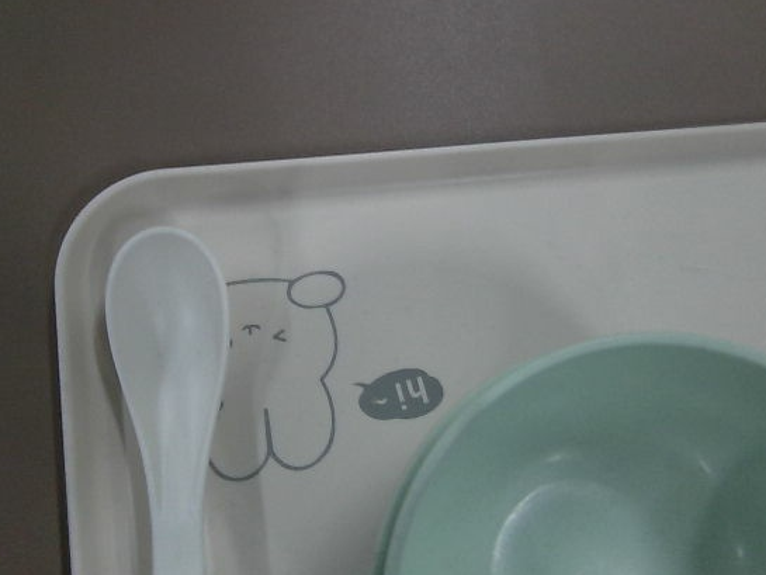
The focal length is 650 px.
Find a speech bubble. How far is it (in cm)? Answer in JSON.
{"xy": [394, 395], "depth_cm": 21.6}
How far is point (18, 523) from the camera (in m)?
0.197
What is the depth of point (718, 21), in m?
0.258
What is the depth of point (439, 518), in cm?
18.4
